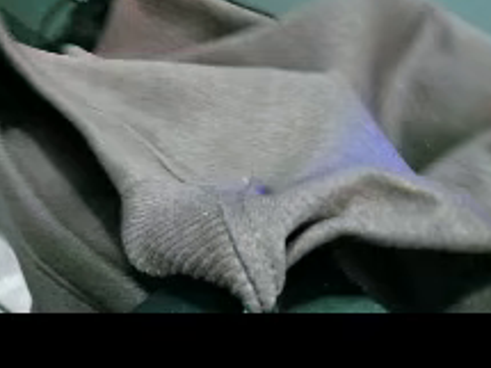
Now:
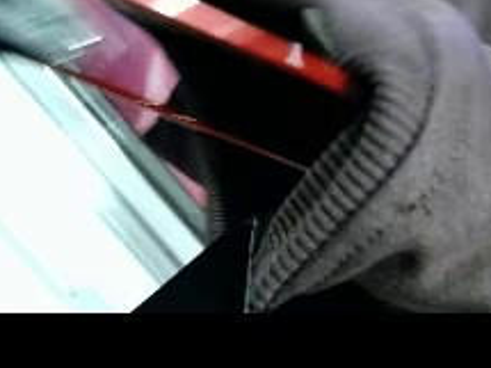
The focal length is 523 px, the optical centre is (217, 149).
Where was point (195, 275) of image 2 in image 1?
on the gripper
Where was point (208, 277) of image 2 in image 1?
on the gripper
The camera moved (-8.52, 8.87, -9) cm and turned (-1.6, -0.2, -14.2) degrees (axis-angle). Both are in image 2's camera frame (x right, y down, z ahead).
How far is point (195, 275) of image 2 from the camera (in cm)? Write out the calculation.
Same point in image 1: it moves with the camera, so can't triangulate
Depth ~ 11.9 cm
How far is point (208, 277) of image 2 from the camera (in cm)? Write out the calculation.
Same point in image 1: it moves with the camera, so can't triangulate
Depth ~ 11.7 cm
